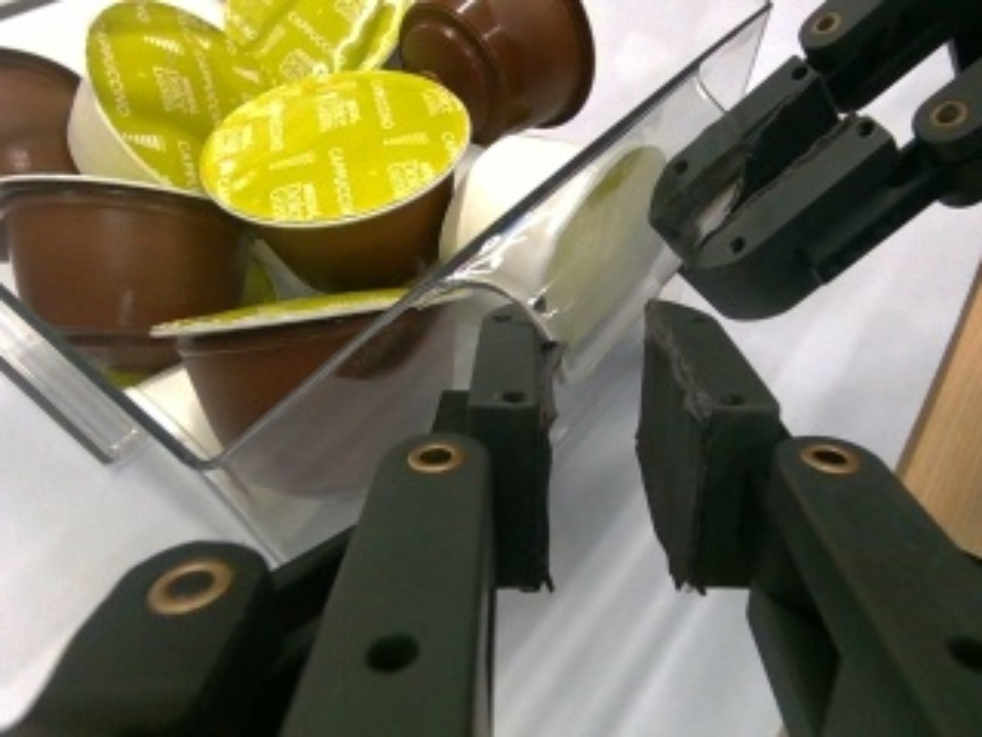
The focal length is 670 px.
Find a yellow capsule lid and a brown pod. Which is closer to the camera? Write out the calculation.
Yellow capsule lid: pixel (348, 139), depth: about 12.3 cm
Brown pod: pixel (504, 50), depth: about 16.0 cm
Compare the depths: 12.3 < 16.0
Closer: yellow capsule lid
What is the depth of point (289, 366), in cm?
9.9
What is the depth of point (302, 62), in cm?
17.2
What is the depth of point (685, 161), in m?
0.122
